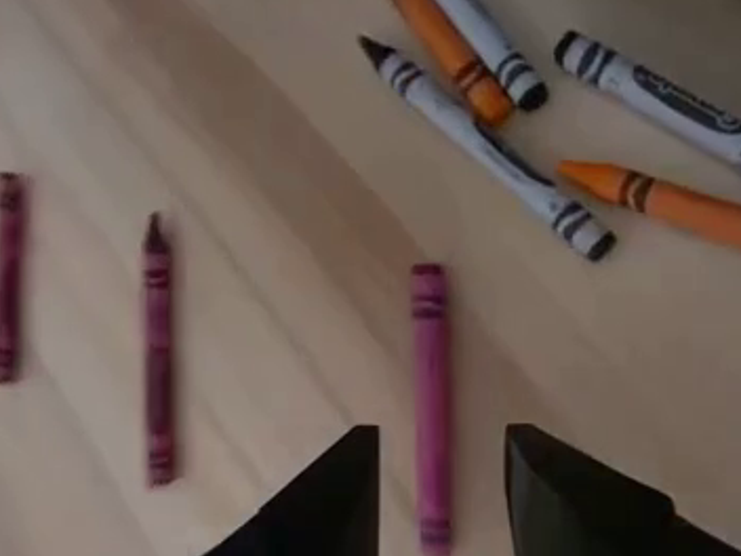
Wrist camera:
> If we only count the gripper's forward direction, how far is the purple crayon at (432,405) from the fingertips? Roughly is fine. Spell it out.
Seven centimetres
